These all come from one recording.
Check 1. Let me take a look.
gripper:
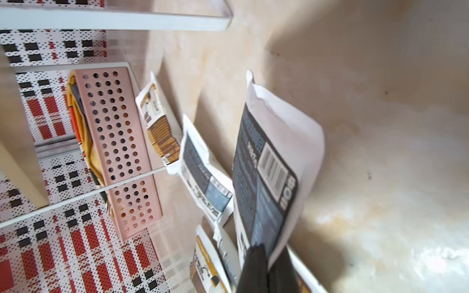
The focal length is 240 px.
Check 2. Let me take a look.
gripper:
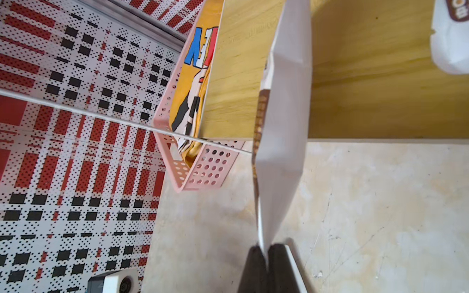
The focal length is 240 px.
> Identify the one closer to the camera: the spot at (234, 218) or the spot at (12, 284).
the spot at (234, 218)
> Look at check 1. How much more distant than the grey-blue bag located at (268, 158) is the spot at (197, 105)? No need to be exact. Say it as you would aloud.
one hundred seventy-seven millimetres
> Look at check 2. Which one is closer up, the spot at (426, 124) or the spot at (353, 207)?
the spot at (426, 124)
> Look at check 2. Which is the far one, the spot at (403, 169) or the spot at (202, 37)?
the spot at (202, 37)
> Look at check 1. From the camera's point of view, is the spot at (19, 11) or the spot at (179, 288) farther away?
the spot at (179, 288)
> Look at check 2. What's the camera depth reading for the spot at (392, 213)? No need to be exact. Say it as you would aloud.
two hundred thirty-four millimetres
